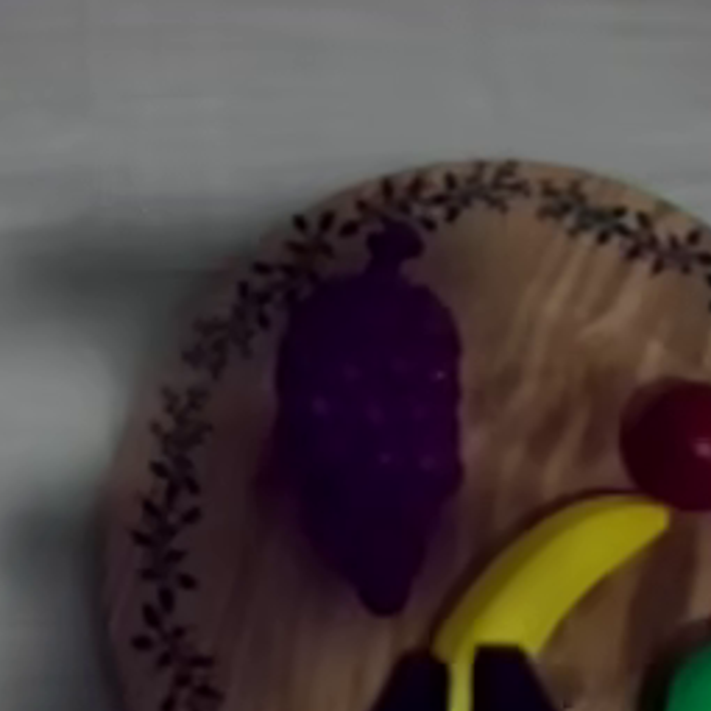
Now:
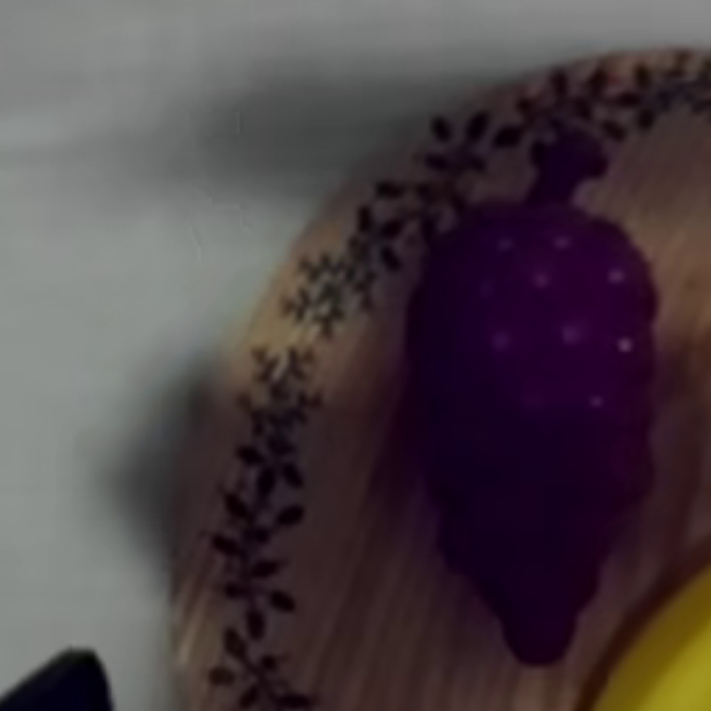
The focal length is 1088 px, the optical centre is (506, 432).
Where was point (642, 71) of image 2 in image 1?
[450, 177]
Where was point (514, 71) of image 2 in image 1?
[355, 179]
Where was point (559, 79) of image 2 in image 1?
[387, 185]
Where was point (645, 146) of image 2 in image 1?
[451, 234]
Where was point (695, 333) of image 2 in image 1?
[491, 374]
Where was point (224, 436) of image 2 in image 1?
[140, 454]
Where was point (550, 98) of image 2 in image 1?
[380, 200]
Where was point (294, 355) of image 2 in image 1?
[192, 392]
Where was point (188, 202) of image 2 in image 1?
[107, 277]
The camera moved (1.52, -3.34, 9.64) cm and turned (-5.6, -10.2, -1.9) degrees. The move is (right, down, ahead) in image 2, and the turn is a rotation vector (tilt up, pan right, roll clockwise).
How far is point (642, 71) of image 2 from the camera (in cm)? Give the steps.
Match in image 1: (450, 177)
Lens distortion: too large to triangulate
Estimated depth ≈ 30.7 cm
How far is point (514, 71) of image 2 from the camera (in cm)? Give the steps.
Match in image 1: (355, 179)
Lens distortion: too large to triangulate
Estimated depth ≈ 31.0 cm
